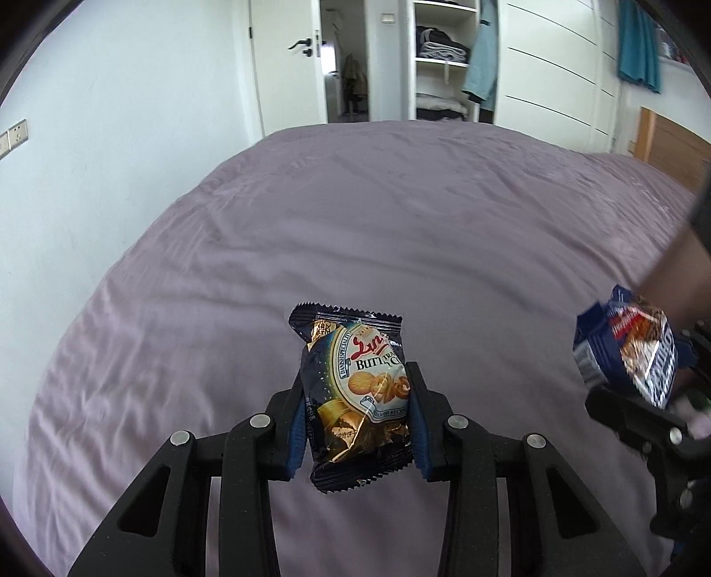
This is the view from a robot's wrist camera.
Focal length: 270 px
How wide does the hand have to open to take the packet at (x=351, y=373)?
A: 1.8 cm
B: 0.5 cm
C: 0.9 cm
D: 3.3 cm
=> D
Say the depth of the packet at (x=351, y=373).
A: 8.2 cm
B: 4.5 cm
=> A
